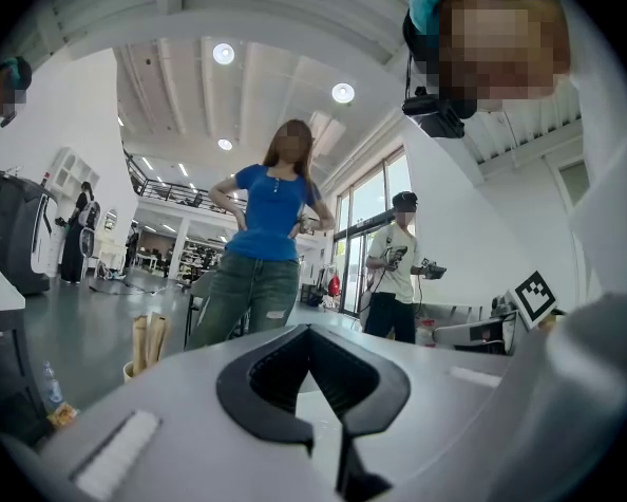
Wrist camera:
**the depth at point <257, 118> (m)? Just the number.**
4.61

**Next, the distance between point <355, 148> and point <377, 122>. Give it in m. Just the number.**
1.10

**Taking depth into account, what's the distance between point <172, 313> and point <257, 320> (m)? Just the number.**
2.32

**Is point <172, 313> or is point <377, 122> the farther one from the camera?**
point <377, 122>

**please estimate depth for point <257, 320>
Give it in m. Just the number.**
0.57

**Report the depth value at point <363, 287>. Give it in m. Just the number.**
4.10

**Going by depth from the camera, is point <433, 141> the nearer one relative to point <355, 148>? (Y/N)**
Y

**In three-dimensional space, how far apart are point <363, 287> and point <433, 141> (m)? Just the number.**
3.78

